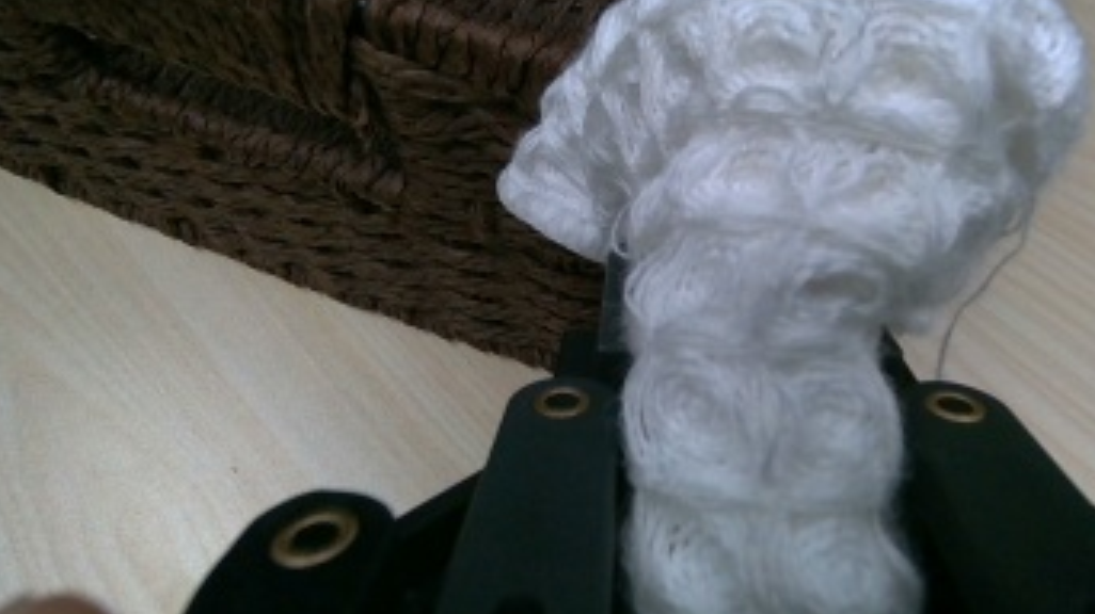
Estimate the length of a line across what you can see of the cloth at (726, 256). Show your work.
Physical size ≈ 5.3 cm
Edges: (499, 181), (922, 321)
Apparent size = √((922 − 499)² + (321 − 181)²) = 446 px
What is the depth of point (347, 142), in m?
0.142
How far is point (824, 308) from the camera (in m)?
0.067
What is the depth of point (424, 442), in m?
0.184
